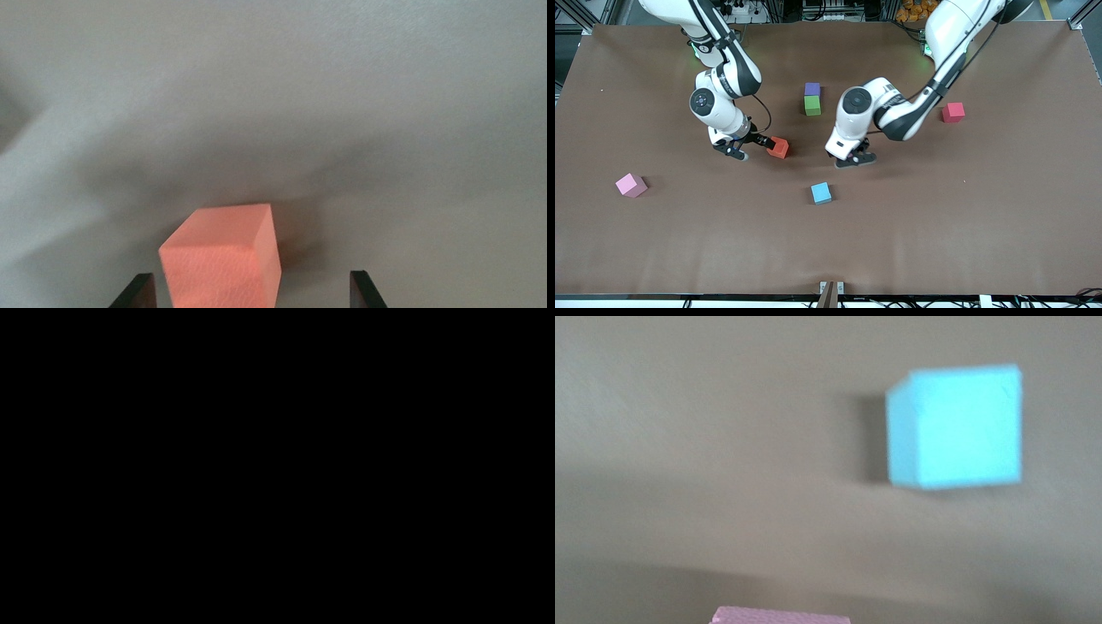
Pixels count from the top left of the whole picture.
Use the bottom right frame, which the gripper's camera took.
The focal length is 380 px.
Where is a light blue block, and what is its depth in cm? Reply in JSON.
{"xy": [954, 425], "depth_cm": 20.9}
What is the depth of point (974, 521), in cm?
27.3
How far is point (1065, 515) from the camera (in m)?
0.275
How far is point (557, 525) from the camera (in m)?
0.262
